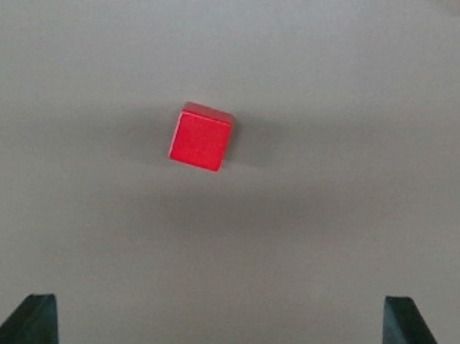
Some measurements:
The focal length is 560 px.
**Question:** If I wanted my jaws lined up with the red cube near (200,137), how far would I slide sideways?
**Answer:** 4.3 cm left

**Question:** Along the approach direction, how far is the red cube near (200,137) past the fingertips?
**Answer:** 35.3 cm

